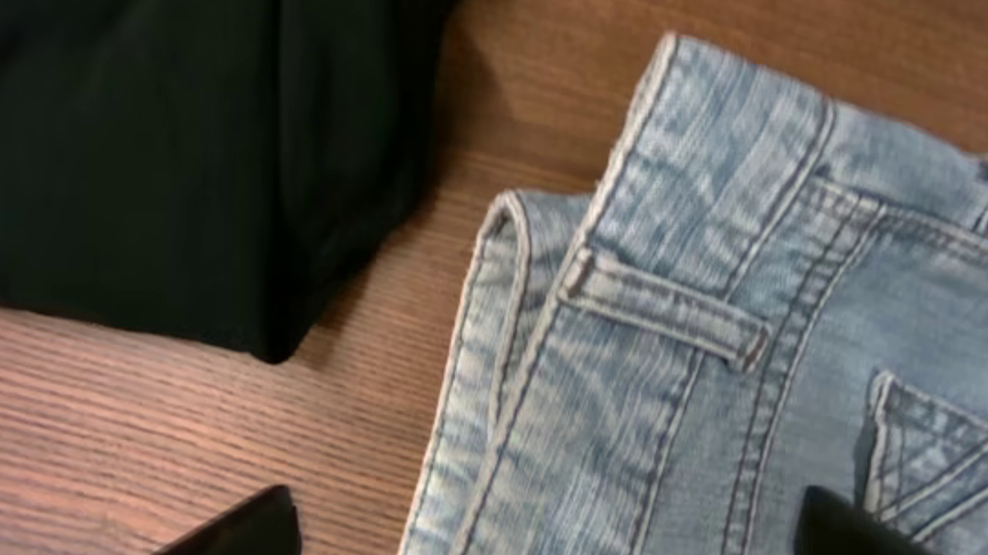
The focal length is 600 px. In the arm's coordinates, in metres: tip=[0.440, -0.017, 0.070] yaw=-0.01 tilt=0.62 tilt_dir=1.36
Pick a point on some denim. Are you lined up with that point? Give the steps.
Denim: pixel (820, 307)
Going straight down, the gripper lands at: (525, 486)
Gap right in the image ≈ 0.074 m
Gap up in the image ≈ 0.042 m
Image right, in the arm's axes = (cos(yaw), sin(yaw)) = (cos(-0.01), sin(-0.01)) = (1.000, -0.010)
Image up, in the arm's axes = (-sin(yaw), cos(yaw)) = (0.010, 1.000)
Move = gap right * image right + gap up * image up = 0.074 * (1.000, -0.010) + 0.042 * (0.010, 1.000) = (0.074, 0.041) m
Goal = tip + move = (0.440, -0.017) + (0.074, 0.041) = (0.514, 0.024) m
Length of the move = sqrt(0.074^2 + 0.041^2) = 0.085 m
Lined up (within 0.02 m)? 0.085 >= 0.02, so no
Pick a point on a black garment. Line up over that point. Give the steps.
Black garment: pixel (199, 104)
Going straight down, the gripper lands at: (525, 486)
Gap right in the image ≈ -0.072 m
Gap up in the image ≈ 0.080 m
Image right, in the arm's axes = (cos(yaw), sin(yaw)) = (cos(-0.01), sin(-0.01)) = (1.000, -0.010)
Image up, in the arm's axes = (-sin(yaw), cos(yaw)) = (0.010, 1.000)
Move = gap right * image right + gap up * image up = -0.072 * (1.000, -0.010) + 0.080 * (0.010, 1.000) = (-0.071, 0.081) m
Goal = tip + move = (0.440, -0.017) + (-0.071, 0.081) = (0.369, 0.064) m
Length of the move = sqrt((-0.071)^2 + 0.081^2) = 0.108 m
Already lined up (within 0.02 m)? 0.108 >= 0.02, so no
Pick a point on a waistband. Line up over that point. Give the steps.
Waistband: pixel (736, 132)
Going straight down, the gripper lands at: (525, 486)
Gap right in the image ≈ 0.043 m
Gap up in the image ≈ 0.076 m
Image right, in the arm's axes = (cos(yaw), sin(yaw)) = (cos(-0.01), sin(-0.01)) = (1.000, -0.010)
Image up, in the arm's axes = (-sin(yaw), cos(yaw)) = (0.010, 1.000)
Move = gap right * image right + gap up * image up = 0.043 * (1.000, -0.010) + 0.076 * (0.010, 1.000) = (0.044, 0.076) m
Goal = tip + move = (0.440, -0.017) + (0.044, 0.076) = (0.484, 0.059) m
Length of the move = sqrt(0.044^2 + 0.076^2) = 0.088 m
Already lined up (within 0.02 m)? 0.088 >= 0.02, so no
